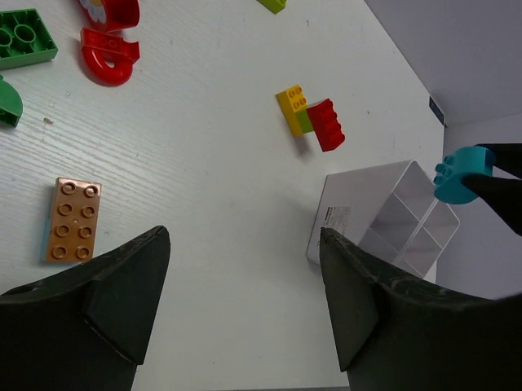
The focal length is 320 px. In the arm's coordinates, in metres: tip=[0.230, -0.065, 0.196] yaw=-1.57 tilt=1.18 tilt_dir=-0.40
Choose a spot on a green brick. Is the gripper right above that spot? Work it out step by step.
Green brick: pixel (28, 44)
Going straight down, the gripper lands at: (105, 236)
Offset right in the image ≈ -0.073 m
Offset up in the image ≈ 0.143 m
Image right, in the arm's axes = (cos(yaw), sin(yaw)) = (cos(-1.57), sin(-1.57)) = (0.001, -1.000)
Image up, in the arm's axes = (-sin(yaw), cos(yaw)) = (1.000, 0.001)
Move = offset right * image right + offset up * image up = -0.073 * (0.001, -1.000) + 0.143 * (1.000, 0.001) = (0.143, 0.073) m
New position = tip + move = (0.230, -0.065) + (0.143, 0.073) = (0.373, 0.008) m
Distance to move = sqrt(0.143^2 + 0.073^2) = 0.161 m
Lined up (within 0.02 m)? 0.161 >= 0.02, so no
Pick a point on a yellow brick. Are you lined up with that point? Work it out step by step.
Yellow brick: pixel (292, 101)
Going straight down, the gripper lands at: (105, 236)
Offset right in the image ≈ 0.221 m
Offset up in the image ≈ 0.185 m
Image right, in the arm's axes = (cos(yaw), sin(yaw)) = (cos(-1.57), sin(-1.57)) = (0.001, -1.000)
Image up, in the arm's axes = (-sin(yaw), cos(yaw)) = (1.000, 0.001)
Move = offset right * image right + offset up * image up = 0.221 * (0.001, -1.000) + 0.185 * (1.000, 0.001) = (0.185, -0.221) m
New position = tip + move = (0.230, -0.065) + (0.185, -0.221) = (0.415, -0.286) m
Distance to move = sqrt(0.185^2 + (-0.221)^2) = 0.288 m
Lined up (within 0.02 m)? 0.288 >= 0.02, so no
